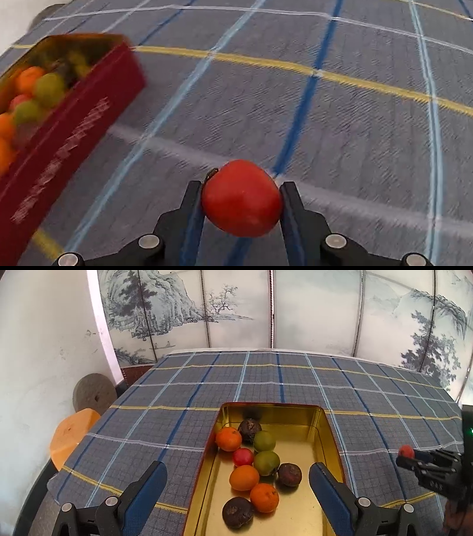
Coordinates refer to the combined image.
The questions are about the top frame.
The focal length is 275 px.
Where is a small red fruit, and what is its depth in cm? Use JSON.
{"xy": [242, 198], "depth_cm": 10.2}
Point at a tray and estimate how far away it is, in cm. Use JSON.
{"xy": [64, 137], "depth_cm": 17.0}
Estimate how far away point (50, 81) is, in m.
0.230
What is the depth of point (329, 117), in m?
0.189
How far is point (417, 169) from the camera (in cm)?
14.8
